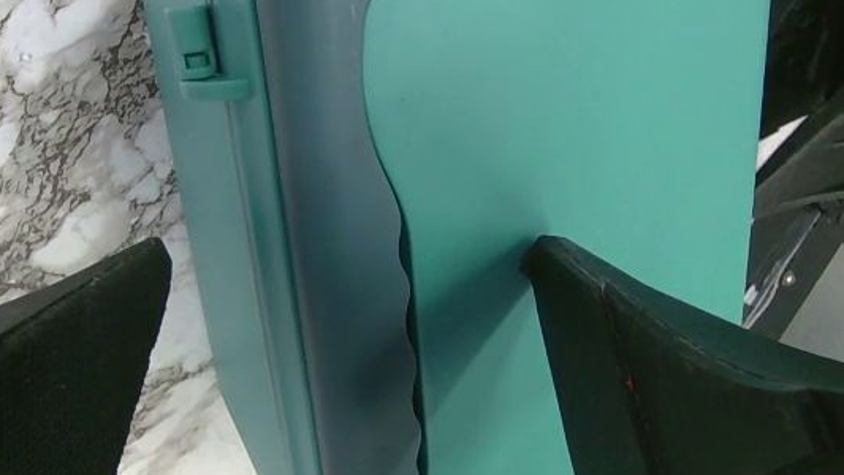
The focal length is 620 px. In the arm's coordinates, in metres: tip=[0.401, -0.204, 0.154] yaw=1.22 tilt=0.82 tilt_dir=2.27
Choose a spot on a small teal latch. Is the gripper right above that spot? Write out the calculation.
Small teal latch: pixel (197, 62)
Where the gripper would land: (351, 251)
Error right in the picture ≈ -0.035 m
Error up in the picture ≈ 0.046 m
Picture right, in the arm's axes = (cos(yaw), sin(yaw)) = (cos(1.22), sin(1.22)) = (0.344, 0.939)
Picture up, in the arm's axes = (-sin(yaw), cos(yaw)) = (-0.939, 0.344)
Move = error right * picture right + error up * picture up = -0.035 * (0.344, 0.939) + 0.046 * (-0.939, 0.344) = (-0.055, -0.017) m
Target = tip + move = (0.401, -0.204) + (-0.055, -0.017) = (0.346, -0.221) m
Length of the move = sqrt((-0.055)^2 + (-0.017)^2) = 0.058 m
Lined up (within 0.02 m)? 0.058 >= 0.02, so no
